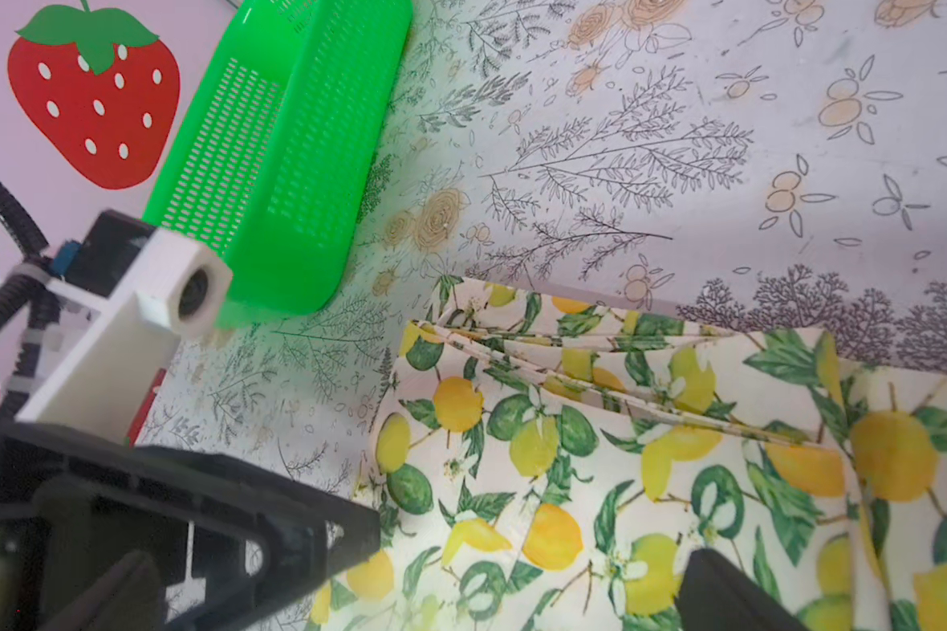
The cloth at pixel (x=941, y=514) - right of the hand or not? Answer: yep
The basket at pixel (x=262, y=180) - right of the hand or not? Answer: nope
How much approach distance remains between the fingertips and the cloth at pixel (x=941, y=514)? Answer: 4 centimetres
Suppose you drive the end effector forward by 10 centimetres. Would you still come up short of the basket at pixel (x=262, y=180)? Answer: yep
